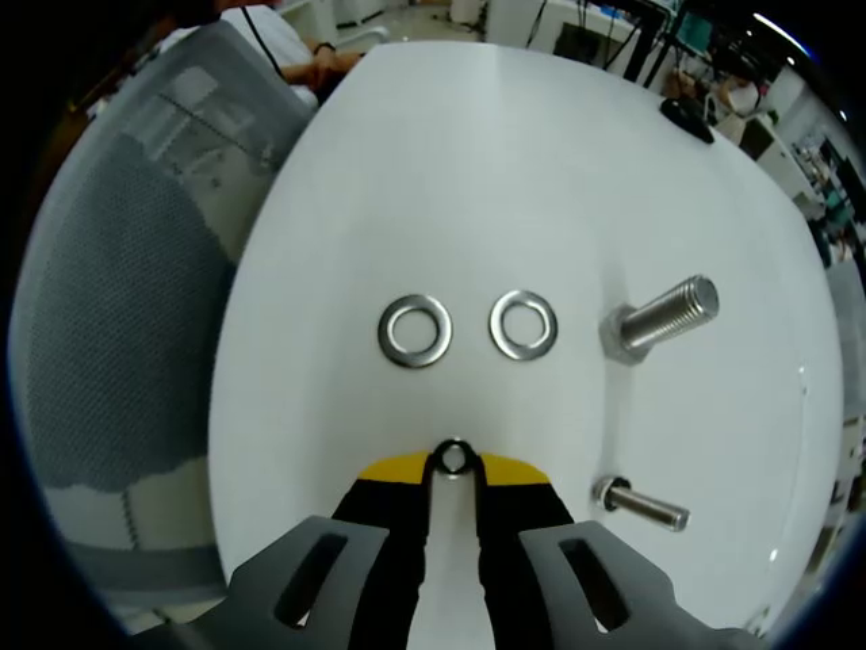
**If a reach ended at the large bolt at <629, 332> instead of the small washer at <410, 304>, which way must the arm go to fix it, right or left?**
Left

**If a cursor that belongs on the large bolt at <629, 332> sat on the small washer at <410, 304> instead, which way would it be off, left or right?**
Left

